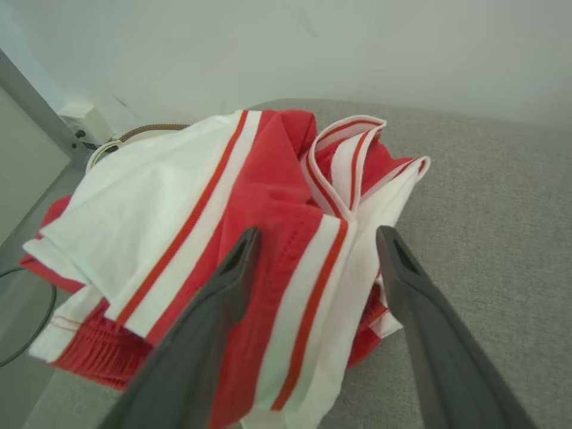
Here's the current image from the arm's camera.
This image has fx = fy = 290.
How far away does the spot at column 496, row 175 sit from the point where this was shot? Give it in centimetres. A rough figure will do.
23 cm

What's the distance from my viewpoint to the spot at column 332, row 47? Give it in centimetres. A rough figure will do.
37 cm

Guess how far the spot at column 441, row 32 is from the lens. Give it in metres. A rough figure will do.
0.32 m

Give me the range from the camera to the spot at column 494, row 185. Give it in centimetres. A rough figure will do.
22 cm

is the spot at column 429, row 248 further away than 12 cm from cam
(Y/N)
Y

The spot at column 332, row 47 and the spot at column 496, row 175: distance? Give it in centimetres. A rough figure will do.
26 cm

